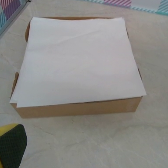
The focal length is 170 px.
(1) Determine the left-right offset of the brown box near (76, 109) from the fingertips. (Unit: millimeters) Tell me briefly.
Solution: 52 mm to the left, approximately.
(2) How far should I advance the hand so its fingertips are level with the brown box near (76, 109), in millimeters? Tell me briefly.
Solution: Approx. 155 mm.
